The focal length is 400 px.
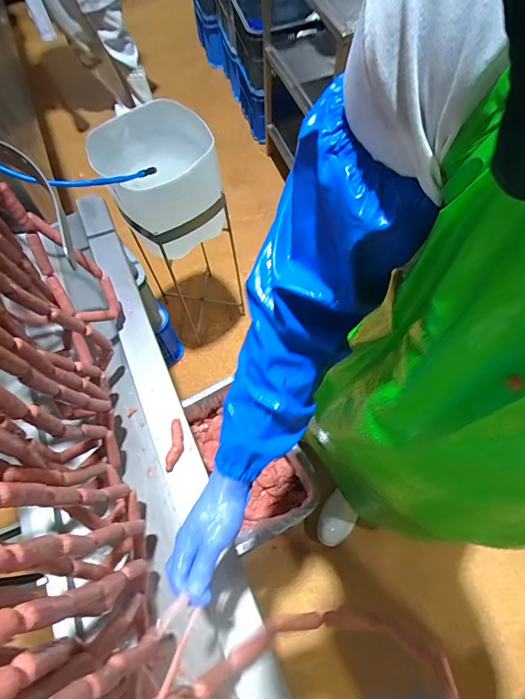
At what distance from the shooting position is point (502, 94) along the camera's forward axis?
17.9 cm

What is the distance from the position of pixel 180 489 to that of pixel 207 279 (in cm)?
109.6

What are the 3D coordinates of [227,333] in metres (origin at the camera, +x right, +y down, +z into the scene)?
(-0.139, -0.064, 1.591)

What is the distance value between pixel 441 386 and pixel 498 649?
129.9cm

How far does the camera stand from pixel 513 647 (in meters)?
1.12

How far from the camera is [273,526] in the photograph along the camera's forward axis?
2.769 ft

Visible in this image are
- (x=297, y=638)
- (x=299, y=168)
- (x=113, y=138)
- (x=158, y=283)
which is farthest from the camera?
(x=158, y=283)

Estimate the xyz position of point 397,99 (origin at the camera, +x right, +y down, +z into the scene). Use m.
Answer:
(0.069, -0.128, 0.205)

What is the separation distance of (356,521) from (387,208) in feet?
3.94

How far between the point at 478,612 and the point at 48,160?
2.44 metres

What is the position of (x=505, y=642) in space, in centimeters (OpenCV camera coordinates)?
(69.0, 83.4, 113.5)

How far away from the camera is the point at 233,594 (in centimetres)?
65.5

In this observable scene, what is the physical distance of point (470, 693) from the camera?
106.9 cm

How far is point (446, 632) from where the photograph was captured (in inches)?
46.16

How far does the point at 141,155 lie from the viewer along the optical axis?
1.08 metres

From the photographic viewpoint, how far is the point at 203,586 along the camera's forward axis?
424 mm

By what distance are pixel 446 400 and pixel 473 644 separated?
127.5 cm

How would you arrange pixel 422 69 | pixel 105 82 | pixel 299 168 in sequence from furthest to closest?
pixel 105 82 → pixel 299 168 → pixel 422 69

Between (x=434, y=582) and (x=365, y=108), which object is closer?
(x=365, y=108)

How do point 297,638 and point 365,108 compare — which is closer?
point 365,108

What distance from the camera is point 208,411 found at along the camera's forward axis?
3.449 ft

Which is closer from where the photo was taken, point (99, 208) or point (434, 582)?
point (99, 208)

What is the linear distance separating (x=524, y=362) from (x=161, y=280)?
1522 mm
